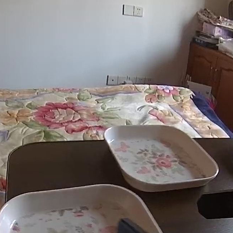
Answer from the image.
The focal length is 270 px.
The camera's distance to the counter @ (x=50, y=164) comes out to 0.3 m.
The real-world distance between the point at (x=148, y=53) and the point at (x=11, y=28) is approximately 1.1 m.
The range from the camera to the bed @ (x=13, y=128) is 0.9 m.
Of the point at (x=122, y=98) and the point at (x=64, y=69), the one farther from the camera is the point at (x=64, y=69).
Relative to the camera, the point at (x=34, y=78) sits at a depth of 2.0 m.
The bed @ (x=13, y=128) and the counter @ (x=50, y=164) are 0.7 m apart.
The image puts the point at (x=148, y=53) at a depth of 2.3 m.
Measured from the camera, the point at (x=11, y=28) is 1.8 m away.
